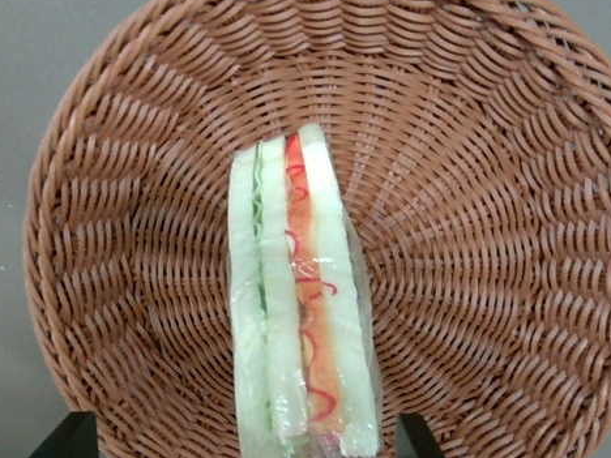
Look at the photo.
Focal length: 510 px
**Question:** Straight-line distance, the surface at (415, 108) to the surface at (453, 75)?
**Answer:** Around 2.3cm.

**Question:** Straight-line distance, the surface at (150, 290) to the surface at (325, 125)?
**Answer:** Around 13.1cm.

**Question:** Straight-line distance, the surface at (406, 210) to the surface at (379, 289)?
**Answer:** Around 4.4cm.

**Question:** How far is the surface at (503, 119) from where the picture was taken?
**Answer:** Around 25.1cm.

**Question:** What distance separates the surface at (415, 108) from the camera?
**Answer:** Around 25.4cm.

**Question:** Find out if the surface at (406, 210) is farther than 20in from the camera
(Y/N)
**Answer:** N.

